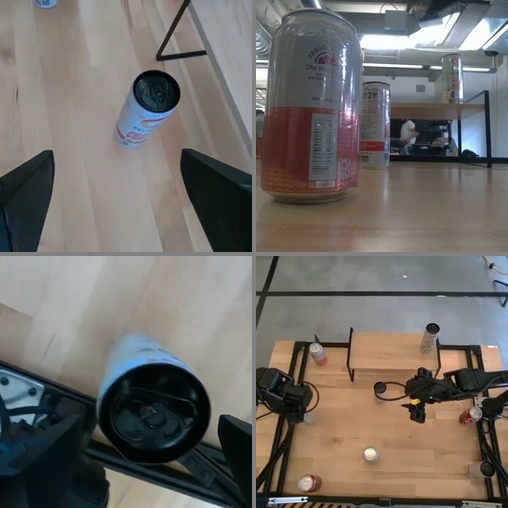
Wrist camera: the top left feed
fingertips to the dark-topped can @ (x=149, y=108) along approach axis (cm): 14.6
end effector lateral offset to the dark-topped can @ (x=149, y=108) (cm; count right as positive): 4.8
